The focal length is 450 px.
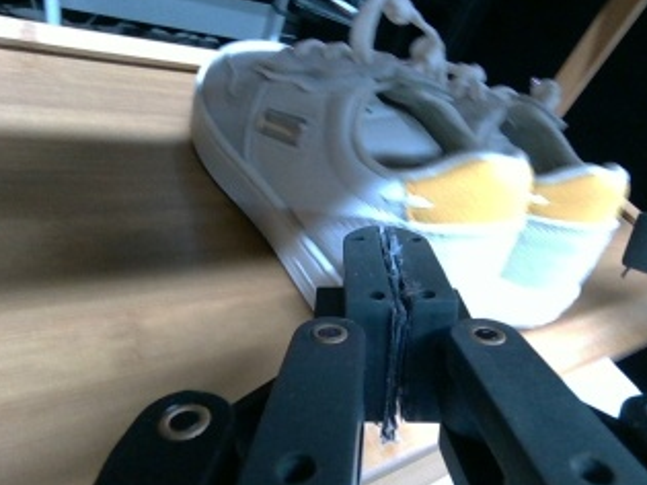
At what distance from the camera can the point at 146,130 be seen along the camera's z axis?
0.621ft

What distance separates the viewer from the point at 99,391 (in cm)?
11.0

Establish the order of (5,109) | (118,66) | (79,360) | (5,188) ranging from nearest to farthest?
(79,360)
(5,188)
(5,109)
(118,66)

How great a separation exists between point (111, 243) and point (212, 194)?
0.045 metres

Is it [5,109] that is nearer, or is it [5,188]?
[5,188]

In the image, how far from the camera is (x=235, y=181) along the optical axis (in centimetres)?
16.3

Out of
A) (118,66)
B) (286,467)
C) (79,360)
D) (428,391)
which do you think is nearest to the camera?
(286,467)

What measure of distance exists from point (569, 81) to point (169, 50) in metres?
0.280

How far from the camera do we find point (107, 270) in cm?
13.5

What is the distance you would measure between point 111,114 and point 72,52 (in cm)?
4.9

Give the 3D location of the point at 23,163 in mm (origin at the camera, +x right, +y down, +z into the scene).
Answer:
(-101, -27, 154)

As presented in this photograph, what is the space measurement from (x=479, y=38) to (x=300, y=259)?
139.5 cm

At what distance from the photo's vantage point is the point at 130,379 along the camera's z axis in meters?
0.114

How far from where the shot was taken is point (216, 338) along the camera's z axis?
5.15 inches

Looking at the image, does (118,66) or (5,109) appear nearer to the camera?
(5,109)

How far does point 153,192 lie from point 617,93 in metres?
1.141

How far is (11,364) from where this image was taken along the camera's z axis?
108 millimetres

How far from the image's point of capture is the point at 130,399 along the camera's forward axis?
0.363ft

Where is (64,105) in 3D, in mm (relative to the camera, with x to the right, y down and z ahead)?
(-103, -55, 182)

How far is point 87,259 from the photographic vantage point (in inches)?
5.34

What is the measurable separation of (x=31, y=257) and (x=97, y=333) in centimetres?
3.2

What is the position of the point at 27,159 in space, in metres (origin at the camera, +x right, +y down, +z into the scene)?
(-0.100, -0.028, 0.156)

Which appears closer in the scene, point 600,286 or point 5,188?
point 5,188
